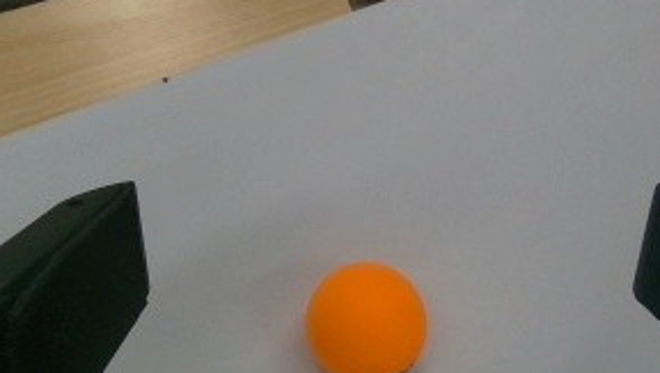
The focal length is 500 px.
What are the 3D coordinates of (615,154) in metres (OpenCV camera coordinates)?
(0.141, -0.016, 0.243)

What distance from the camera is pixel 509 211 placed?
219 millimetres

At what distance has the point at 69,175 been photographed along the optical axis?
205 mm

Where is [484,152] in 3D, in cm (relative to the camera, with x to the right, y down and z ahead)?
(7.3, -1.6, 23.5)

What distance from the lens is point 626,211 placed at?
226mm

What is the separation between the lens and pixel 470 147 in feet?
0.770

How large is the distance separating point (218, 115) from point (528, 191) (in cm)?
14.5

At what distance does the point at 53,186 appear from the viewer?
0.202m

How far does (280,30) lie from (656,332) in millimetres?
240

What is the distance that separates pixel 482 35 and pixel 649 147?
104 millimetres

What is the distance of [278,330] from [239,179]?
6.7 centimetres

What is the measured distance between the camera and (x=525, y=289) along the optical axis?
0.201 m

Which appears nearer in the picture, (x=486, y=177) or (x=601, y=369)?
(x=601, y=369)

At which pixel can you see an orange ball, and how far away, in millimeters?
[367, 323], 152 millimeters

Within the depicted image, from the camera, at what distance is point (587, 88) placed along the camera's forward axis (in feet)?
0.868

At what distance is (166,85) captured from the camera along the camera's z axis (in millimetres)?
234

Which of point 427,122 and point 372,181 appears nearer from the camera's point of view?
point 372,181

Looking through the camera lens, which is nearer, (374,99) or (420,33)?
(374,99)
